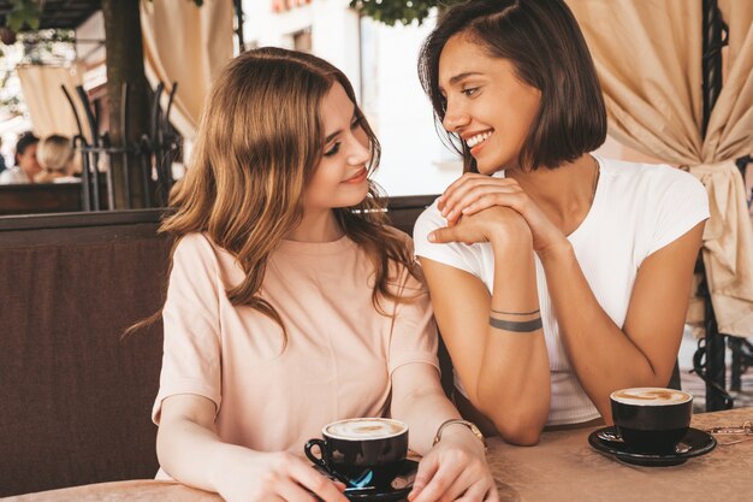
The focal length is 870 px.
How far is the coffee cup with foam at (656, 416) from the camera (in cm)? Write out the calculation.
Edge pixels: (612, 420), (691, 420)
Physical size ≈ 11.1 cm
Apparent size = 691 - 612 = 79 px
Depth = focal length · physical size / apparent size = 870 · 11.1 / 79 = 122.2 cm
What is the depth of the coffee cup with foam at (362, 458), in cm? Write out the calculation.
Edge pixels: (304, 451), (408, 451)
Physical size ≈ 13.2 cm
Apparent size = 408 - 304 = 104 px
Depth = focal length · physical size / apparent size = 870 · 13.2 / 104 = 110.4 cm
